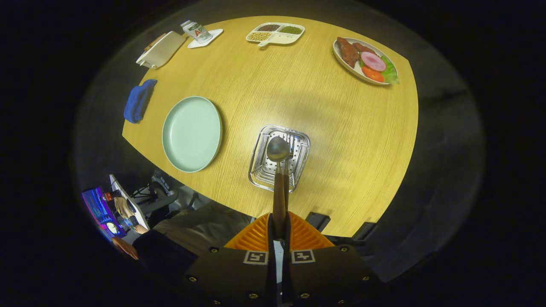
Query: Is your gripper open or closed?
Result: My gripper looks closed, with its fingers close together.
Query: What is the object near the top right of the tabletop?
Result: A plate of food
Query: Does the camera see the spot at pixel (355, 138) from a shorter distance than the spot at pixel (158, 136)? Return a boolean.
Result: true
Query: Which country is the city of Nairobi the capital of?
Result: Nairobi is the capital of Kenya.
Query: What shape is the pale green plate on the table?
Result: Round
